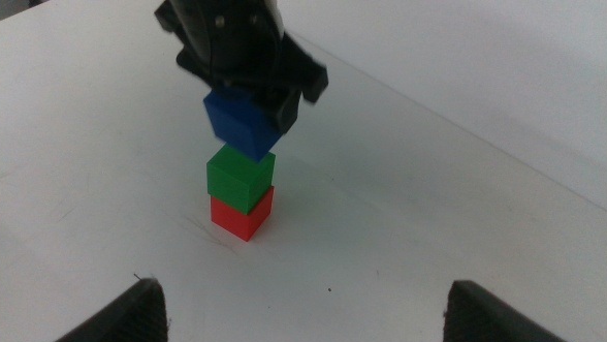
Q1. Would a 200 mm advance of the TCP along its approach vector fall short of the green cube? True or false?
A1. True

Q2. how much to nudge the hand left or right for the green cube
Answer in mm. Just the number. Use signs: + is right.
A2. -47

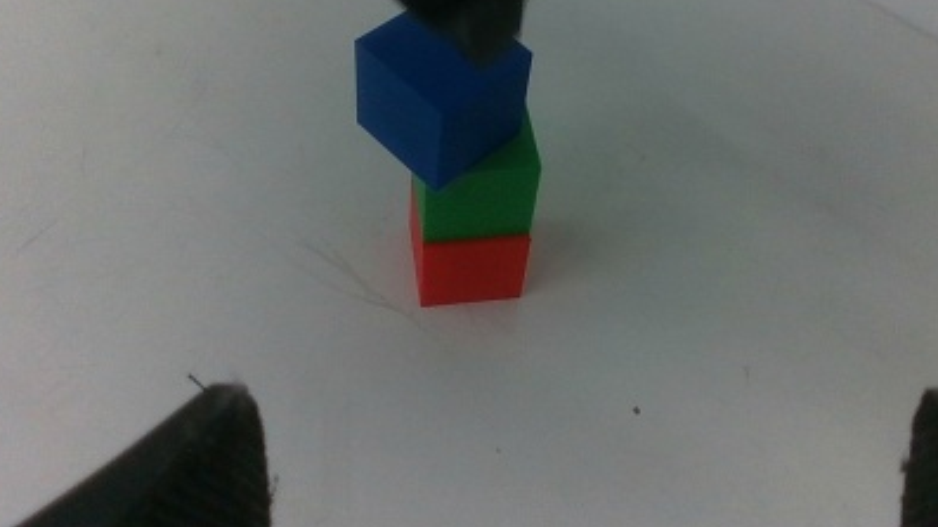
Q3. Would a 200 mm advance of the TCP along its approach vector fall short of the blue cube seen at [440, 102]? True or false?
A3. True

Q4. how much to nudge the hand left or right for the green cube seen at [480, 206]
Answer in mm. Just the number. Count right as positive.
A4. -28

